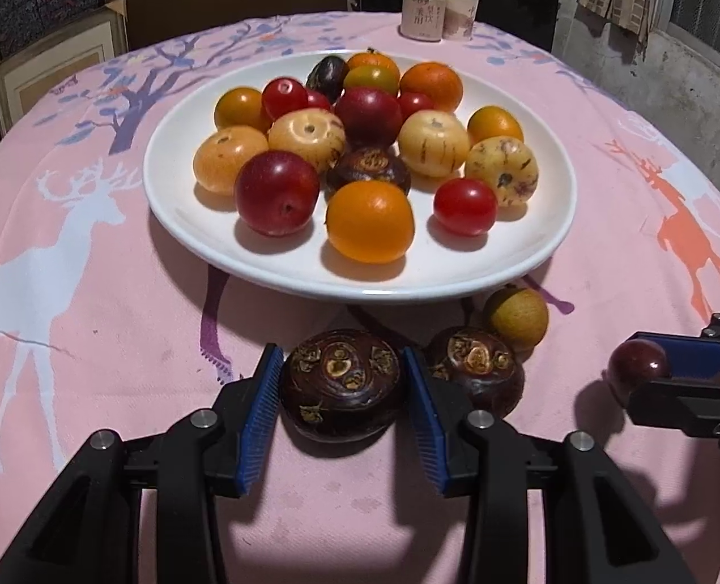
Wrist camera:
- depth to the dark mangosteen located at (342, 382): 10 cm
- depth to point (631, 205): 21 cm
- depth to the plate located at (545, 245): 13 cm
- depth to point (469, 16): 40 cm
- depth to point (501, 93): 23 cm
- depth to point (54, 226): 16 cm
